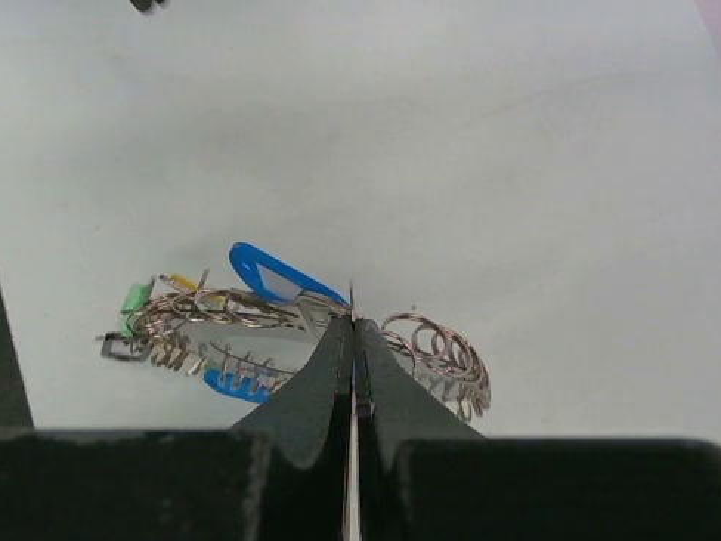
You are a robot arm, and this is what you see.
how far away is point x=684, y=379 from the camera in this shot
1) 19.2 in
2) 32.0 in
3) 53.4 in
1) 19.2 in
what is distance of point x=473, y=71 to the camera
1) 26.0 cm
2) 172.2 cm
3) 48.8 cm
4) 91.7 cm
3) 48.8 cm
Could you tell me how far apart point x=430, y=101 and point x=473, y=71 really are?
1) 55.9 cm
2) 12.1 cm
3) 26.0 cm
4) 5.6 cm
4) 5.6 cm
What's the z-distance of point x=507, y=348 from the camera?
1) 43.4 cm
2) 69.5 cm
1) 43.4 cm
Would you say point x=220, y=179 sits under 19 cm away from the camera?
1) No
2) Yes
1) No
